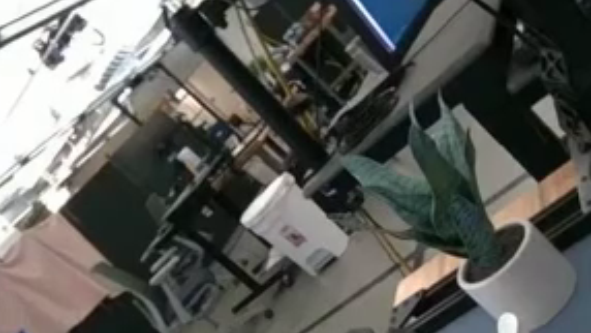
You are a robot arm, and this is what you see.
What's the distance between the surface at (267, 160) and the surface at (108, 205), in m? Just the number.

1.19

The surface at (244, 253) closer than 10 m to the lens? Write 1 for yes and 0 for no.

1

What's the distance to the surface at (176, 216) from the camera position, in m? Just the number.

4.60

What distance separates the surface at (108, 205) from the camera, in m? Just the number.

4.78

Work out how far the surface at (54, 139) is from the camera's viewpoint. Report lengths in m. Just the number.

5.08

distance the surface at (50, 129) and the surface at (50, 212)
Report lengths in m. Just the number.

0.61

distance the surface at (176, 216) and the surface at (54, 139)
Report lengths in m. Just the number.

1.21

